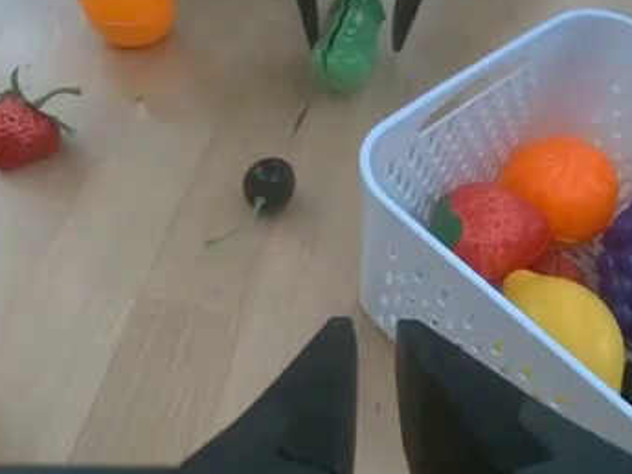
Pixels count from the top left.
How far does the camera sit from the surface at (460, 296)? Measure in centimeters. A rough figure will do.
about 18 centimetres
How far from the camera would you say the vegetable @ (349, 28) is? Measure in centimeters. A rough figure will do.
about 32 centimetres
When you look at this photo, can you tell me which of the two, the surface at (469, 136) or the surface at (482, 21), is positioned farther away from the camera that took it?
the surface at (482, 21)
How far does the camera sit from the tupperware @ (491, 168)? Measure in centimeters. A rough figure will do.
about 27 centimetres
